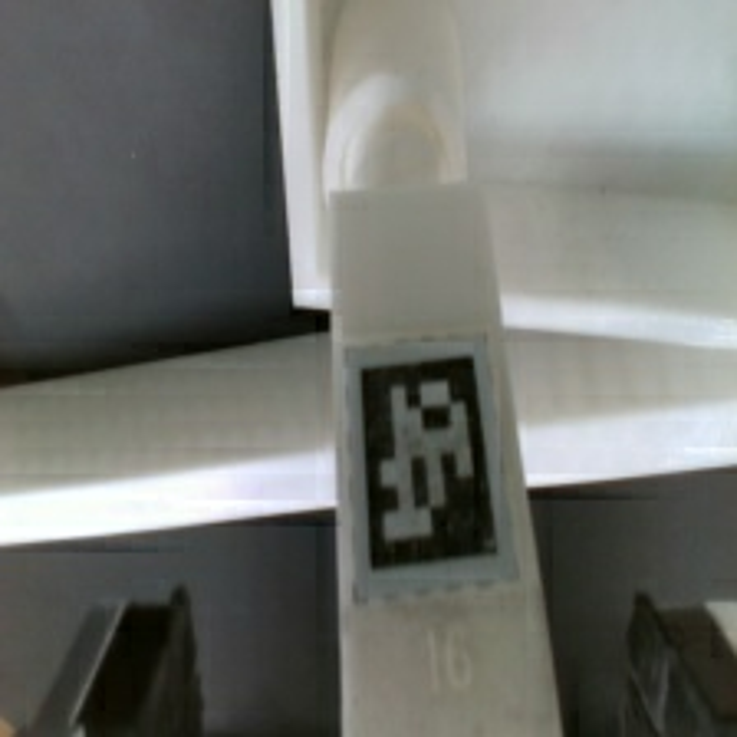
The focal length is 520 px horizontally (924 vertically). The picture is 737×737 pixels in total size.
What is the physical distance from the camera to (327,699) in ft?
1.201

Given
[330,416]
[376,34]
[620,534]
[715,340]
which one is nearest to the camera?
[376,34]

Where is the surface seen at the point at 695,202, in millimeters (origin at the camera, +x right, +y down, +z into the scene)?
(94, -26, 153)

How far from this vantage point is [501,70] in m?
0.136

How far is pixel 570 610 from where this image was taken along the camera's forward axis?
0.935ft

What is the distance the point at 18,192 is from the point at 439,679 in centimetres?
16.2

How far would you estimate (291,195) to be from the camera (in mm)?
124

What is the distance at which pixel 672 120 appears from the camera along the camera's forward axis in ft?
0.462

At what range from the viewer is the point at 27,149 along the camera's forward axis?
0.157m

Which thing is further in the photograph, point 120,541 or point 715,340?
point 120,541

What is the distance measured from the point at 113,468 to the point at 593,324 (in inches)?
6.30

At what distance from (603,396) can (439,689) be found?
0.351 feet

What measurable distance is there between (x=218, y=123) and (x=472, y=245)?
87mm

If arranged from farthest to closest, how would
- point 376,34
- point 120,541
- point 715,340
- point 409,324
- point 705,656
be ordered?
point 120,541 → point 715,340 → point 376,34 → point 409,324 → point 705,656

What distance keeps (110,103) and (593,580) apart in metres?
0.247

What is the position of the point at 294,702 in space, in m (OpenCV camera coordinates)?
(-0.056, 0.136, 0.370)

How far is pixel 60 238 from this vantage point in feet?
0.570

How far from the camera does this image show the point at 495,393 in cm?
8.9

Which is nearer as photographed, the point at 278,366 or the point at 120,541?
the point at 278,366

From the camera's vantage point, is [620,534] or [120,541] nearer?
[620,534]

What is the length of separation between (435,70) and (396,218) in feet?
0.094

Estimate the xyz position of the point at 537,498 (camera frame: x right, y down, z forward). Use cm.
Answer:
(7.4, 3.4, 23.5)

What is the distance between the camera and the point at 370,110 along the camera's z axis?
11.2 cm
